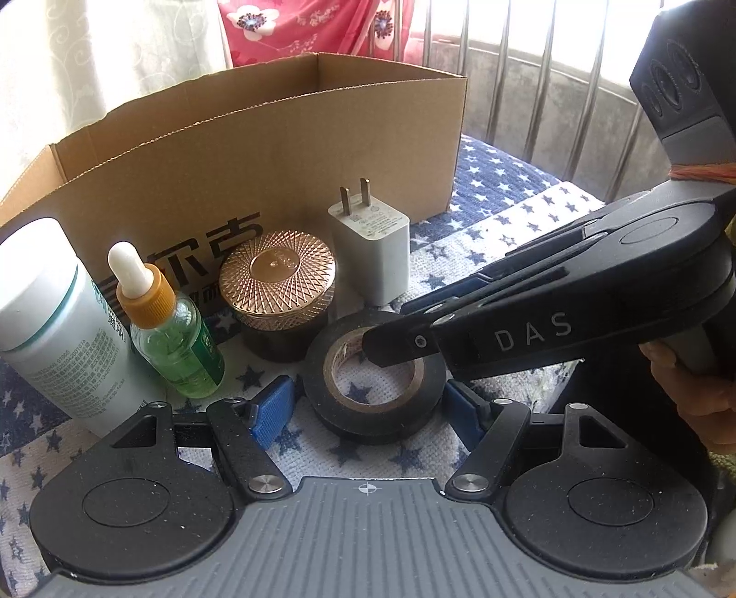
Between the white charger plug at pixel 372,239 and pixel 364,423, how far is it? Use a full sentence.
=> The real-world distance between pixel 364,423 and the white charger plug at pixel 372,239 is approximately 81 mm.
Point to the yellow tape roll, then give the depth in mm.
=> This photo doesn't show any yellow tape roll.
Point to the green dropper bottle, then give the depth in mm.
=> 175,349, 126 mm
